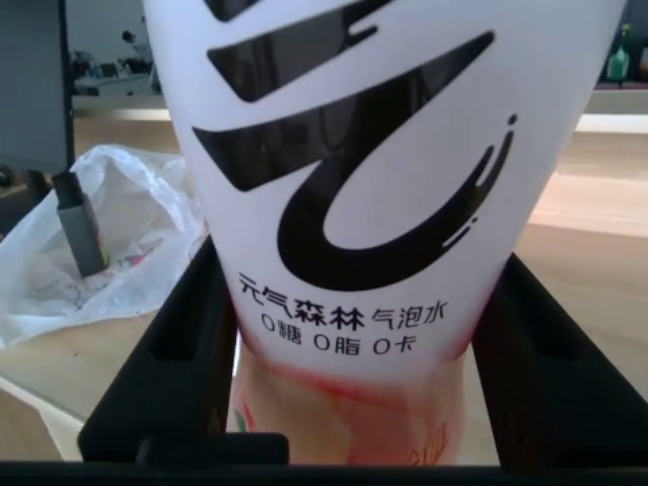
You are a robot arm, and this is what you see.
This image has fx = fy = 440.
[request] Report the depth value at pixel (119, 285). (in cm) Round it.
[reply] About 50 centimeters
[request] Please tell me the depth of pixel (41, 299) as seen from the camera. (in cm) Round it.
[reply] About 55 centimeters
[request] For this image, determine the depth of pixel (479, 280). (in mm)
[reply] About 80 millimeters
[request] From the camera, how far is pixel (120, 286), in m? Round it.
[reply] About 0.50 meters
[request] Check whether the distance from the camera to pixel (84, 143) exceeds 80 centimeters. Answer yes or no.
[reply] Yes
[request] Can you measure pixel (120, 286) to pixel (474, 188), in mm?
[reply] About 505 millimeters
